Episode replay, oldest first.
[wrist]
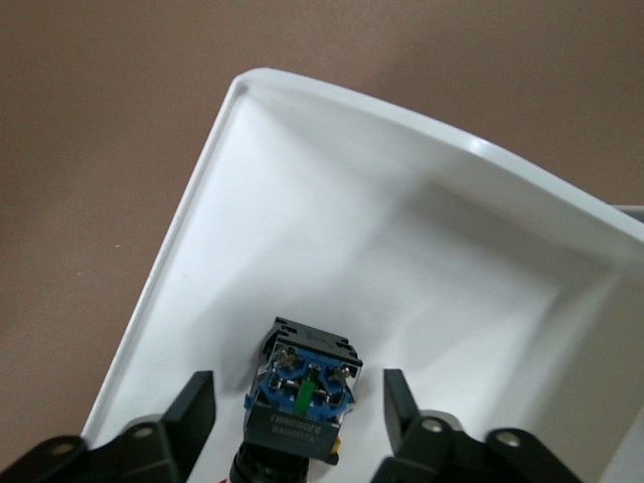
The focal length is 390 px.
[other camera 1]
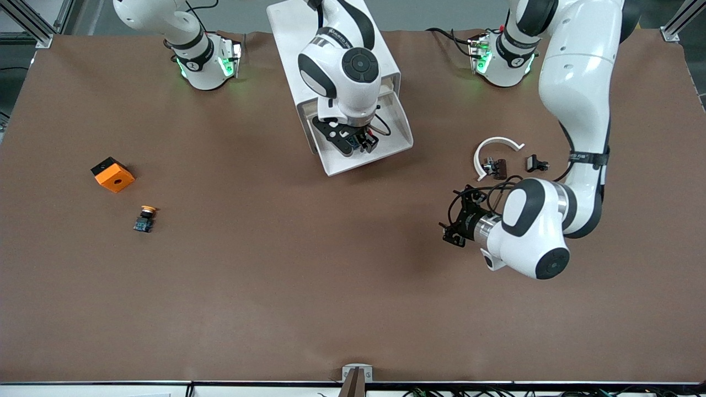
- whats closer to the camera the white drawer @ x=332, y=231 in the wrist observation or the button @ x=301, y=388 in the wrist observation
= button
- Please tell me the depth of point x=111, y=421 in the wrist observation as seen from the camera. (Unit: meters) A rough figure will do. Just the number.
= 0.15
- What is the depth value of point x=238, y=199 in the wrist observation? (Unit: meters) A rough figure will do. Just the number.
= 0.15
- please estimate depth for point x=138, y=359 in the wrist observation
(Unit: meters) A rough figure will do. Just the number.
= 0.15
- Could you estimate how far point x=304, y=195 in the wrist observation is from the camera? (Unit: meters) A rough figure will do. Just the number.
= 0.15
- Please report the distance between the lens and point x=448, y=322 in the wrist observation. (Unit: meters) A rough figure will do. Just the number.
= 0.17
